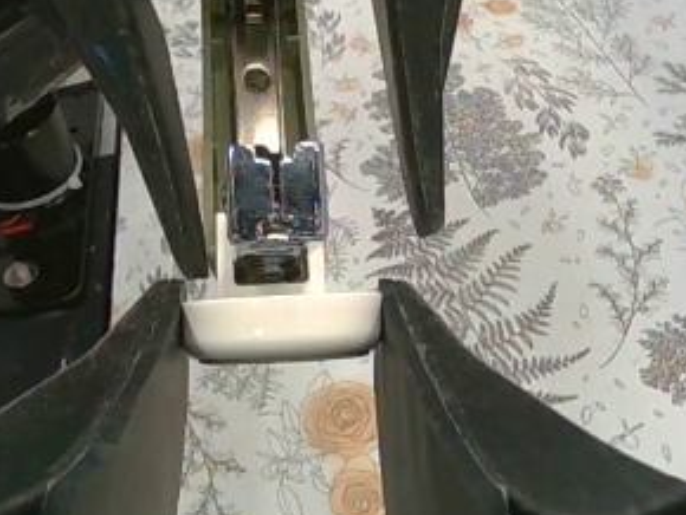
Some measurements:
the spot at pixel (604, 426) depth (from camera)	42.1 cm
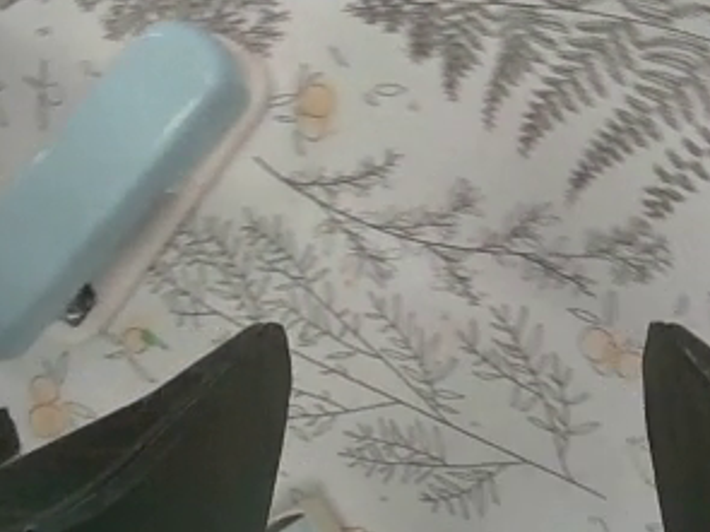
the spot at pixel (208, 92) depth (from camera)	24.4 cm
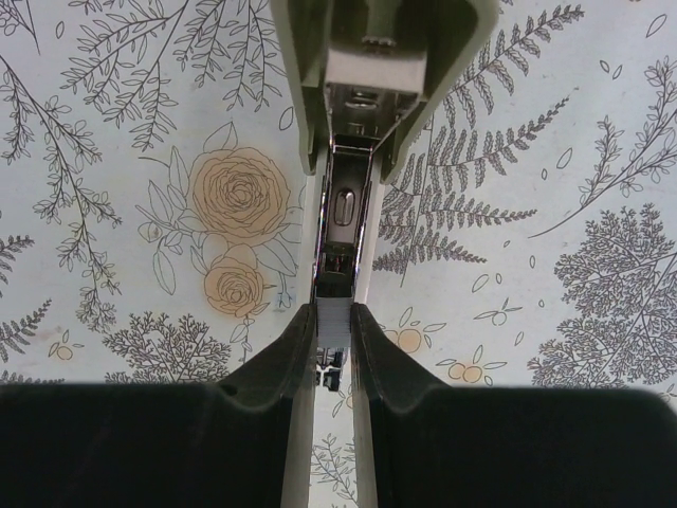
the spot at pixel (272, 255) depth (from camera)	17.6 cm
